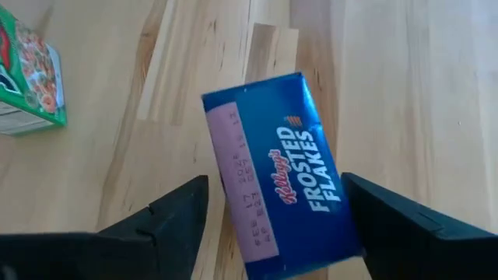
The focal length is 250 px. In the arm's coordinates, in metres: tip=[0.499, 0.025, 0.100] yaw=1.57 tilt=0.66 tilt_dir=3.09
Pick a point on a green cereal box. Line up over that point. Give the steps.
Green cereal box: pixel (32, 90)
Where the gripper would land: (278, 183)
Gap right in the image ~ -0.169 m
Gap up in the image ~ 0.072 m
Image right, in the arm's axes = (cos(yaw), sin(yaw)) = (cos(1.57), sin(1.57)) = (0.001, 1.000)
Image up, in the arm's axes = (-sin(yaw), cos(yaw)) = (-1.000, 0.001)
Move = gap right * image right + gap up * image up = -0.169 * (0.001, 1.000) + 0.072 * (-1.000, 0.001) = (-0.072, -0.169) m
Goal = tip + move = (0.499, 0.025) + (-0.072, -0.169) = (0.427, -0.144) m
Length of the move = sqrt((-0.072)**2 + (-0.169)**2) = 0.184 m
Lined up before the move (within 0.02 m)? 0.184 >= 0.02, so no
